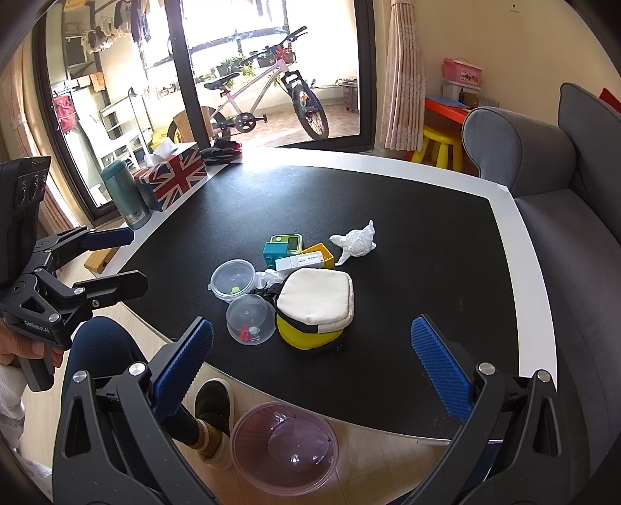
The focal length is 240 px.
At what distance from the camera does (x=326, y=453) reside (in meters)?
0.443

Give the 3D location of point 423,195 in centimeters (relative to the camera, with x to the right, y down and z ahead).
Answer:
(21.7, -10.9, 41.2)

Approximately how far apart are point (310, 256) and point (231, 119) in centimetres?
159.8

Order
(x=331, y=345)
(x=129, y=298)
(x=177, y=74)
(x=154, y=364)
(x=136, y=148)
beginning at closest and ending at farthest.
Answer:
(x=154, y=364) → (x=129, y=298) → (x=331, y=345) → (x=177, y=74) → (x=136, y=148)

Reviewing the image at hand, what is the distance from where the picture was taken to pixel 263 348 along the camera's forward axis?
244 millimetres

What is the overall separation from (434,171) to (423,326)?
497mm

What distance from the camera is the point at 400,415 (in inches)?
6.98

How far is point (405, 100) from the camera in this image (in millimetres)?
1043

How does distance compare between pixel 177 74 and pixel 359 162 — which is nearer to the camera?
pixel 359 162

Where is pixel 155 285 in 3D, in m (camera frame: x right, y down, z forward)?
(-0.244, 0.052, 0.319)

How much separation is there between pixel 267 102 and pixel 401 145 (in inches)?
40.18

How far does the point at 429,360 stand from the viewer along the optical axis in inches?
3.49

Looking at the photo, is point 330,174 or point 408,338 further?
point 330,174

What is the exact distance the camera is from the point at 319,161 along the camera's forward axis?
0.535m

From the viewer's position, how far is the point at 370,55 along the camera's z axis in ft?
3.468

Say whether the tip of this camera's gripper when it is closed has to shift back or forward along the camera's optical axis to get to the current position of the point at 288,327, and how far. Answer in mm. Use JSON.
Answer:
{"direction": "forward", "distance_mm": 96}

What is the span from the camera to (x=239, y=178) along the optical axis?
52.1 centimetres

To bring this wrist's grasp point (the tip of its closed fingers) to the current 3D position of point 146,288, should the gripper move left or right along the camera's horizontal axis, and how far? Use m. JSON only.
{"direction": "left", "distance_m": 0.108}

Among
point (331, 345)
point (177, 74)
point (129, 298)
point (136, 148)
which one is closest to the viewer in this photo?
point (129, 298)

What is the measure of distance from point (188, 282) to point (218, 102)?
157.7 centimetres

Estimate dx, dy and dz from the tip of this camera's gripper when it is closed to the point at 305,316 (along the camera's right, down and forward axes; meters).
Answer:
(-0.005, 0.023, 0.086)

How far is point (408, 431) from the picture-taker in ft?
0.539

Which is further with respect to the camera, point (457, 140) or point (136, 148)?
point (136, 148)

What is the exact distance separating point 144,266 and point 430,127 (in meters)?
1.554

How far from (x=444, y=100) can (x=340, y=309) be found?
4.737 ft

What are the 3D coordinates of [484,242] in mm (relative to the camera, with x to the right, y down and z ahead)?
(286, -15, 314)

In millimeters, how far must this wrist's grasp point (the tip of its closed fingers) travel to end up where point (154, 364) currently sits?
85
